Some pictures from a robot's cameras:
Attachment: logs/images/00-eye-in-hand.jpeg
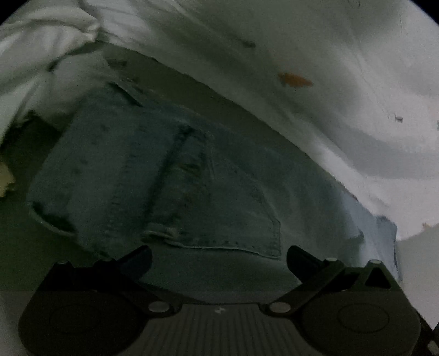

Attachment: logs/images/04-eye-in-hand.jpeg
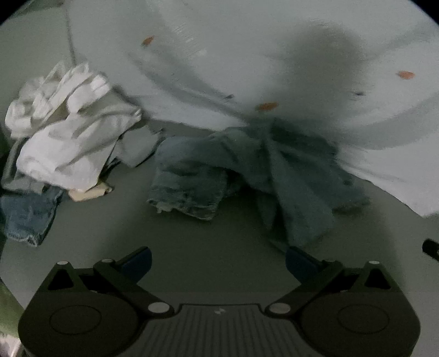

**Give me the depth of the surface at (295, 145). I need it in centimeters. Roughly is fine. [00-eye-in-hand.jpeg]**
47 centimetres from the camera.

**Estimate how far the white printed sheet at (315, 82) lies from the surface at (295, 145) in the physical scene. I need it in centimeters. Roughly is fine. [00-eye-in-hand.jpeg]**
That's roughly 17 centimetres.

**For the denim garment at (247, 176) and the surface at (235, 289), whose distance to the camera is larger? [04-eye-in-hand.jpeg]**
the denim garment at (247, 176)

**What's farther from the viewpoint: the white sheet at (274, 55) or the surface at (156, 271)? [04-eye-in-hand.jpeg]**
The farther one is the white sheet at (274, 55).

